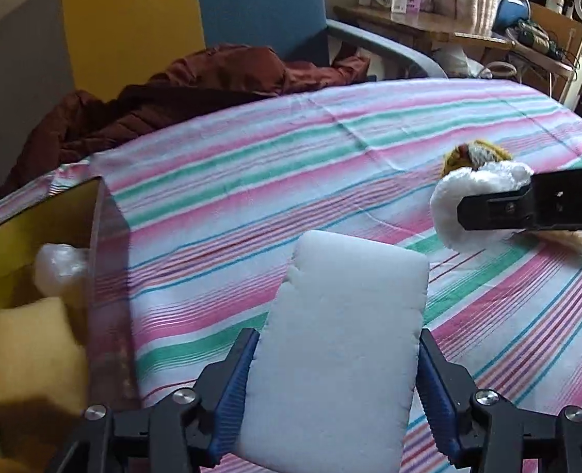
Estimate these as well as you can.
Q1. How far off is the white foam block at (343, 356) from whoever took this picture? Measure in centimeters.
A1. 9.9 cm from the camera.

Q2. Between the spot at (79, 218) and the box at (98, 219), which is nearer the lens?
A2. That's the box at (98, 219).

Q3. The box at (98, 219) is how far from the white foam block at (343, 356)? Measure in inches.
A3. 6.6 in

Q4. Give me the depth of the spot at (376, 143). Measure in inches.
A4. It's 12.5 in away.

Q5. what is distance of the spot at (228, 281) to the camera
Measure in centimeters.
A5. 20.9 cm, roughly.

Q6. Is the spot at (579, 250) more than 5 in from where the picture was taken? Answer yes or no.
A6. yes

